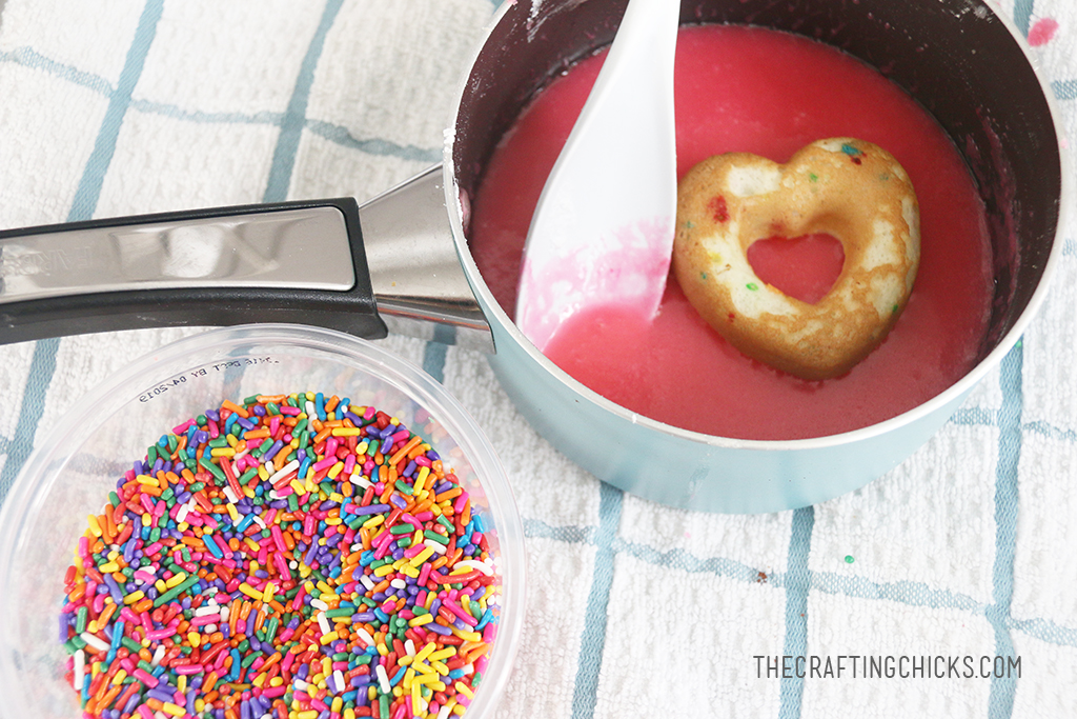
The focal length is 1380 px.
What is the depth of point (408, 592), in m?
0.363
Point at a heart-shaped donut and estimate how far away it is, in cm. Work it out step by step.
Location: (798, 211)
Edges: (673, 247), (918, 254)
Apparent size = sqrt((918 - 673)**2 + (254 - 247)**2) = 245 px
Physical size ~ 6.5 cm
Distance = focal length * physical size / apparent size = 1380 * 6.5 / 245 = 36.6 cm
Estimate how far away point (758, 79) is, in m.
0.392
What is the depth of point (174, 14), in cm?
42.9
